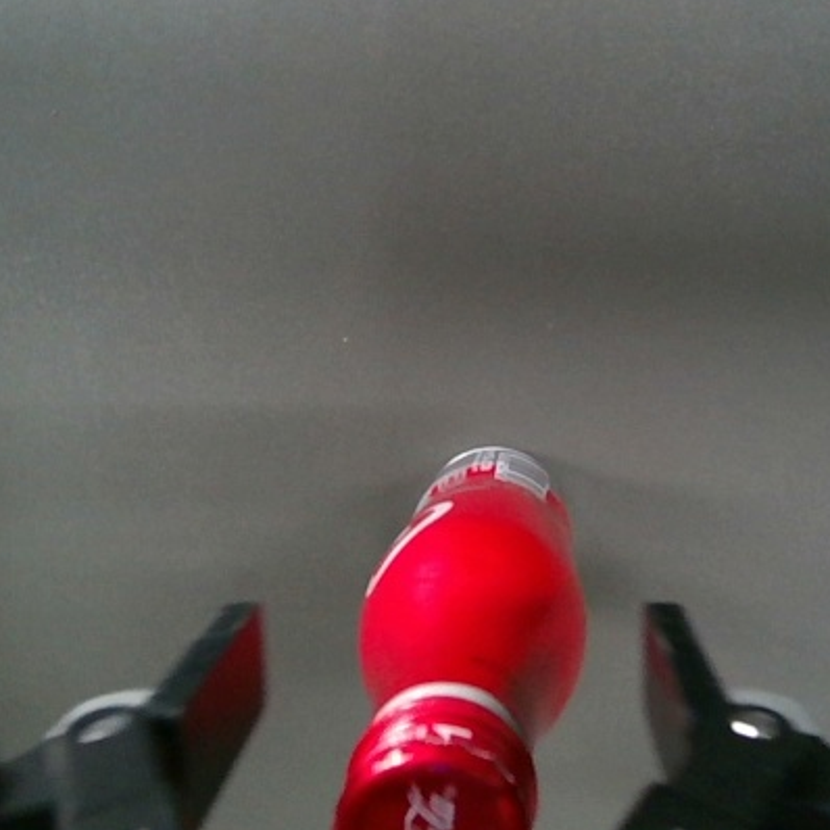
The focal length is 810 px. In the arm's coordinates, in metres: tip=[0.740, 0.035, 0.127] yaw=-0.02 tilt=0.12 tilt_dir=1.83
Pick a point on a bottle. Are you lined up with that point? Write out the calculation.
Bottle: pixel (472, 632)
Spot straight below the gripper: (442, 629)
Error right in the image ≈ 0.007 m
Error up in the image ≈ 0.002 m
Image right, in the arm's axes = (cos(yaw), sin(yaw)) = (cos(-0.02), sin(-0.02)) = (1.000, -0.020)
Image up, in the arm's axes = (-sin(yaw), cos(yaw)) = (0.020, 1.000)
Move = error right × image right + error up × image up = 0.007 × (1.000, -0.020) + 0.002 × (0.020, 1.000) = (0.007, 0.002) m
Goal = tip + move = (0.740, 0.035) + (0.007, 0.002) = (0.747, 0.037) m
Length of the move = √(0.007² + 0.002²) = 0.007 m
Lined up (within 0.02 m)? 0.007 < 0.02, so yes
